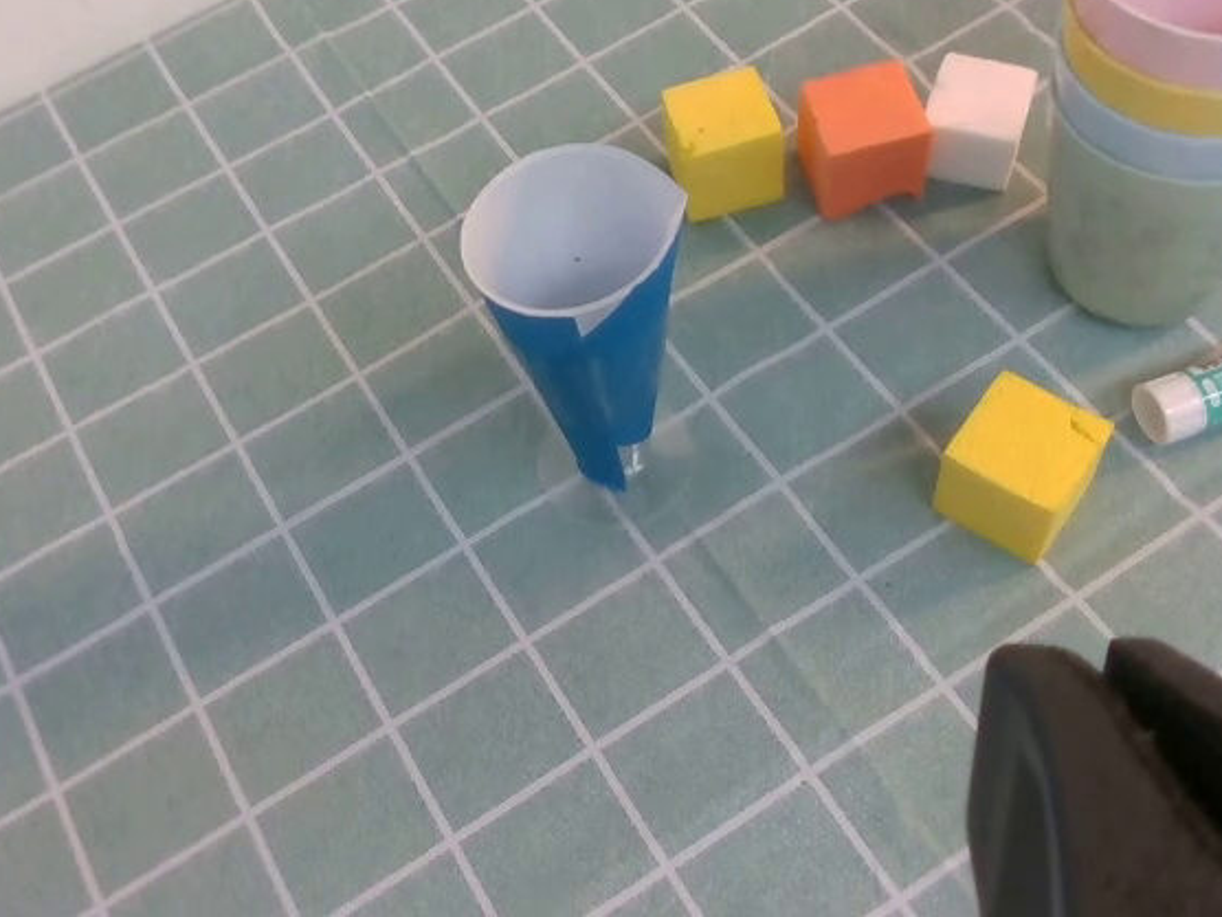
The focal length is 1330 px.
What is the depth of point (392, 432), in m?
0.457
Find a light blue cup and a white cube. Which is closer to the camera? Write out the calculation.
Light blue cup: at (1148, 148), depth ~ 36.4 cm
White cube: at (976, 108), depth ~ 46.1 cm
Compare the depths: 36.4 < 46.1
Closer to the camera: light blue cup
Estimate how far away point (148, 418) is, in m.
0.473
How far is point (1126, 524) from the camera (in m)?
0.407
